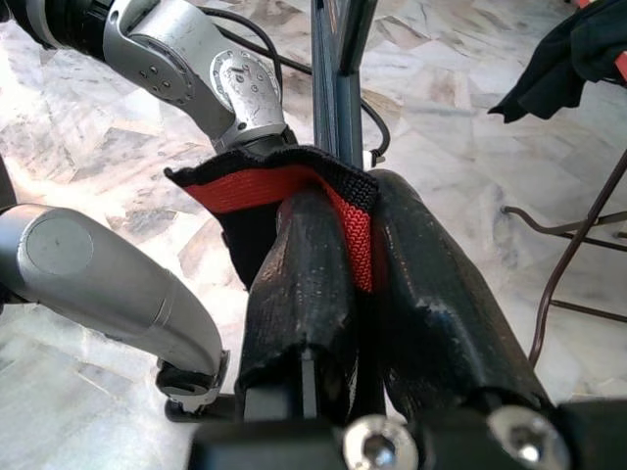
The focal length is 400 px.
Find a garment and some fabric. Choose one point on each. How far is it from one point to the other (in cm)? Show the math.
Garment: pixel (580, 51), depth ≈ 71.2 cm
Fabric: pixel (242, 186), depth ≈ 10.0 cm
Offset across the image ≈ 59.4 cm
Depth offset = 71.2 - 10.0 = 61.2 cm
Straight-line distance = √(offset across the image² + depth offset²) = √(59.4² + 61.2²) = 85.3 cm
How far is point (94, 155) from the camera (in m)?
1.222
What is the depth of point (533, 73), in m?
0.821
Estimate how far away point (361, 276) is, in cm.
6.8
